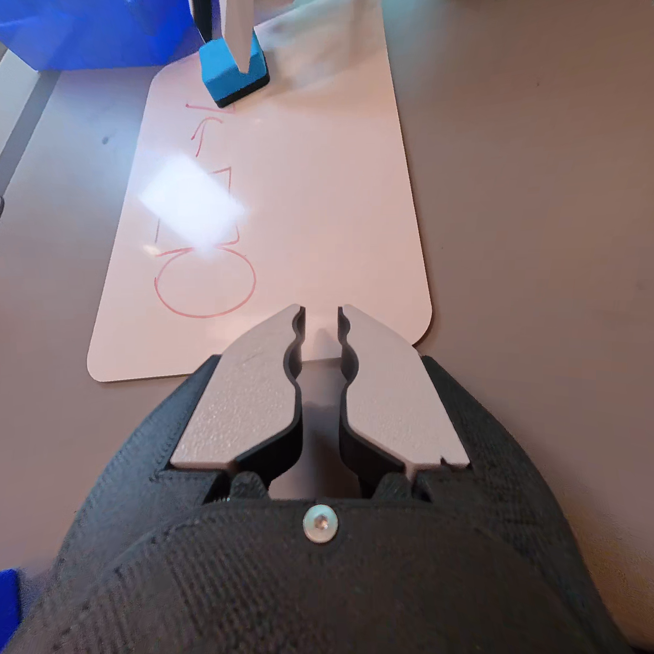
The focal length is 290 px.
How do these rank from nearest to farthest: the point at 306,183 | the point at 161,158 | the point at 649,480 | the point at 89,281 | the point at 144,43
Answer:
1. the point at 649,480
2. the point at 306,183
3. the point at 89,281
4. the point at 161,158
5. the point at 144,43

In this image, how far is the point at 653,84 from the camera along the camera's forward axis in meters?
0.151

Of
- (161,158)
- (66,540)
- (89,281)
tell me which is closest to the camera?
(66,540)

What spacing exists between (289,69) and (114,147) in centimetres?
18.4

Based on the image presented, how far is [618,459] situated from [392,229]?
141 mm

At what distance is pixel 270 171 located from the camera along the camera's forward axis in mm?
207

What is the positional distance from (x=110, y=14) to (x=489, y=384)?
0.438 m

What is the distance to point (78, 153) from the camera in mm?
293

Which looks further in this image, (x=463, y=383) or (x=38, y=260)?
(x=38, y=260)

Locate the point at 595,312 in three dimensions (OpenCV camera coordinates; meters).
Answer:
(0.118, -0.006, 0.127)

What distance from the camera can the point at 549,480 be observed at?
0.375 feet

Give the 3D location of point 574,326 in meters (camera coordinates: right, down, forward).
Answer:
(0.109, 0.000, 0.128)

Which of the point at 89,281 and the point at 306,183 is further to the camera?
the point at 89,281

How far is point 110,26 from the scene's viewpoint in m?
0.275

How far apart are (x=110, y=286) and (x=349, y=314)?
203mm

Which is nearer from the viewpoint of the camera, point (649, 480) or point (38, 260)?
point (649, 480)

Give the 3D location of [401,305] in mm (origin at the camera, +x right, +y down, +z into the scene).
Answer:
(39, -11, 151)

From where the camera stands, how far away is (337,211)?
18.0 centimetres

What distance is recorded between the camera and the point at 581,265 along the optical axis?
0.134 meters

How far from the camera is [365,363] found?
92 mm

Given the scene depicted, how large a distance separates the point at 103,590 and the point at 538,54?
0.292 metres

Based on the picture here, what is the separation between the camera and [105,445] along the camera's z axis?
17.6 cm

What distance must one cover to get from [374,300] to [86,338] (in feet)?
0.695
